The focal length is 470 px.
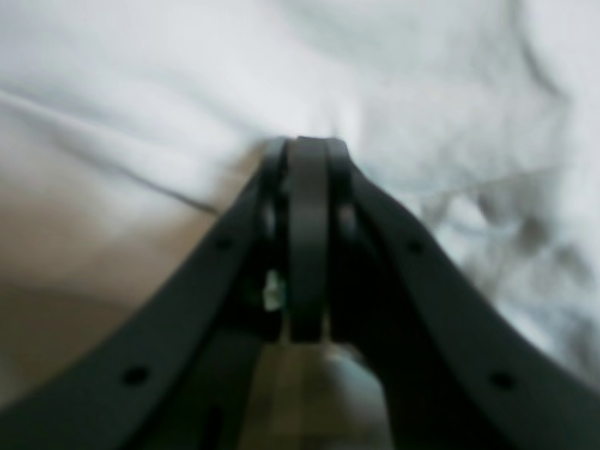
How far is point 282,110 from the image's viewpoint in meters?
0.117

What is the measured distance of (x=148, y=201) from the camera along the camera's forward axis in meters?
0.117

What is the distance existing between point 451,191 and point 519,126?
0.023 meters

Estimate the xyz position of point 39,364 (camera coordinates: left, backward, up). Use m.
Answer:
(0.070, -0.130, -0.037)

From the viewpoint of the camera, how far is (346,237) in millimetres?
91

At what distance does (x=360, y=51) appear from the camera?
116 mm

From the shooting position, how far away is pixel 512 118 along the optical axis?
11.5 cm

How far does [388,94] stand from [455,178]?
0.090ft

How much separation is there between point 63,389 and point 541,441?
0.176ft

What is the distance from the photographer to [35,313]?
0.128 meters

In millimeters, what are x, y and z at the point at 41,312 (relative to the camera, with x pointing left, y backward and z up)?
(68, -128, -23)

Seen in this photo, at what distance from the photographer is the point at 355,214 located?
9.2cm

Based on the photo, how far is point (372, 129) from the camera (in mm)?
118

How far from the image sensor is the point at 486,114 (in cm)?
11.6

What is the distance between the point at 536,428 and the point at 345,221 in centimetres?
4.9

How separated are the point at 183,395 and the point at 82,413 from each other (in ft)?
0.038

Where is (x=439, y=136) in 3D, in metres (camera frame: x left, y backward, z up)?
(-0.035, -0.117, 0.022)
